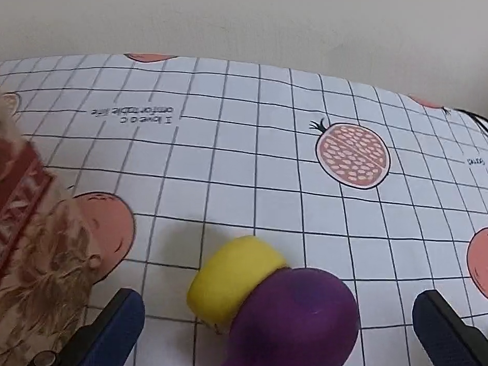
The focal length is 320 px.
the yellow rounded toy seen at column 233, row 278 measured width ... 2.1 cm
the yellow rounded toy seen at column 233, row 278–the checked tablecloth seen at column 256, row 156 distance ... 11.6 cm
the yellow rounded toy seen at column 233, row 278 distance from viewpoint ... 11.9 cm
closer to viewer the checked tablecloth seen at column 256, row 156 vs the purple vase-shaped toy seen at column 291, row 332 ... The purple vase-shaped toy
